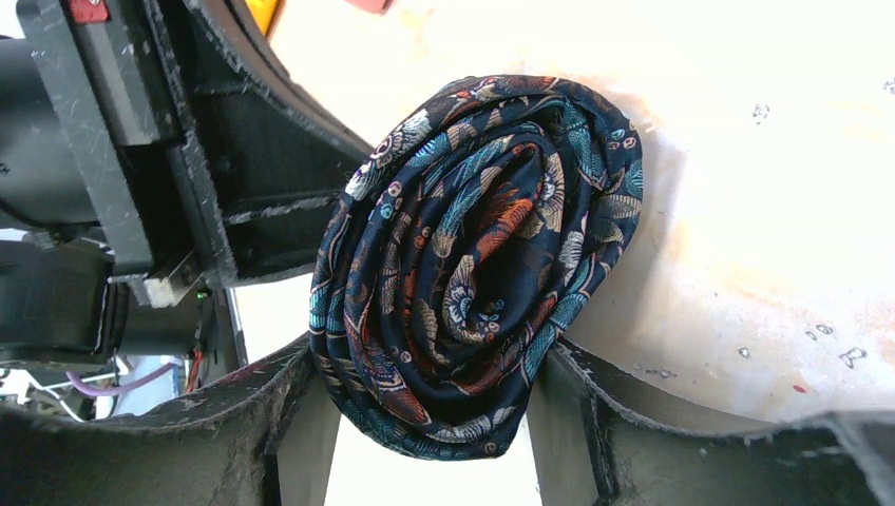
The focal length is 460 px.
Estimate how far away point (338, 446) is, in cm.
22.5
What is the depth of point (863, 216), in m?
0.093
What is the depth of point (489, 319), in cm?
11.1
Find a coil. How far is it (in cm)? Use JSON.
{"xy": [475, 254], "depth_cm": 10.8}
